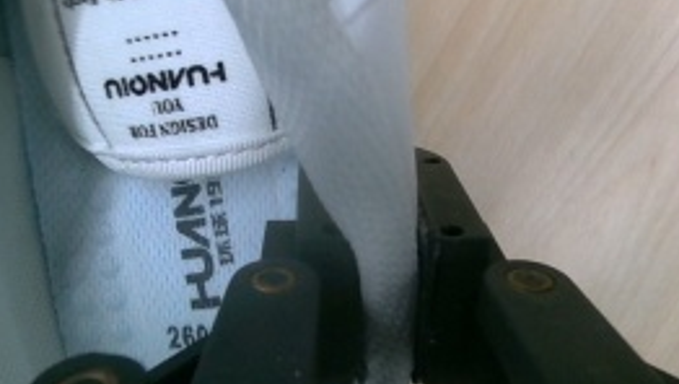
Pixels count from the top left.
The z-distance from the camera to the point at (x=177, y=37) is 11.8 cm.
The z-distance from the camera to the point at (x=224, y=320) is 6.6 cm.
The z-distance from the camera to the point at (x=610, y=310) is 19.1 cm.
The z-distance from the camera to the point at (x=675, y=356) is 19.5 cm.
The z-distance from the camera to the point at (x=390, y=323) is 8.9 cm.
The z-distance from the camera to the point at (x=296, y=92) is 7.8 cm.
